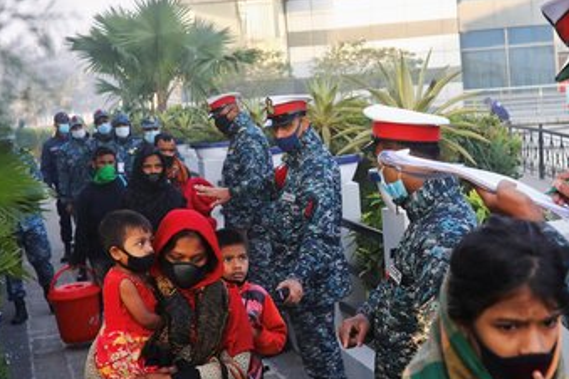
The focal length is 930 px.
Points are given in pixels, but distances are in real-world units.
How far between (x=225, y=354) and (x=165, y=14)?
17.1m

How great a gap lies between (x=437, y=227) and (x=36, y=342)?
615 centimetres

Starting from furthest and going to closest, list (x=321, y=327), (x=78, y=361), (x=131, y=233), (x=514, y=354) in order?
1. (x=78, y=361)
2. (x=321, y=327)
3. (x=131, y=233)
4. (x=514, y=354)

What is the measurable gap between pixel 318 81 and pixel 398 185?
788 centimetres

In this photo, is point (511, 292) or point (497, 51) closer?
point (511, 292)

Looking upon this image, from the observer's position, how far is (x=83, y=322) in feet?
26.0

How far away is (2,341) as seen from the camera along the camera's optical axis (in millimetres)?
8599

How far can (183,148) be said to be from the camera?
1337 cm

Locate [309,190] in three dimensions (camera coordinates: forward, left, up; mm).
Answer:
(5420, -148, -5)

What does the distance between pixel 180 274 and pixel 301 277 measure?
2039mm

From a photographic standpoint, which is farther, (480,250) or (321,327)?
(321,327)

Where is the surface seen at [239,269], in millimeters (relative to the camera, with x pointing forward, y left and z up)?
(4067, 195, -346)

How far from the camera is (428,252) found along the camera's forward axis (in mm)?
3004

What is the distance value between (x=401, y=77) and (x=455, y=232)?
7.45m

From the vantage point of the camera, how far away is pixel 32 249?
9198 millimetres

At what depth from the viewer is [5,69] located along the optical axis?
1.13m

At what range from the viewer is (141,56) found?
64.3ft

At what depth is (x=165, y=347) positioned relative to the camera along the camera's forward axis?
3.18m

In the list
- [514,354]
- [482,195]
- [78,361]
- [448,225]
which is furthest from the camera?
[78,361]

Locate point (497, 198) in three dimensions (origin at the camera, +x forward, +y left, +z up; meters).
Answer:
(2.33, -0.54, -0.02)

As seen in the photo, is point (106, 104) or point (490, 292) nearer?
point (490, 292)

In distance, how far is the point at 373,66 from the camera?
1326 inches

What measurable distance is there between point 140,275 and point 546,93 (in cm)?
3547
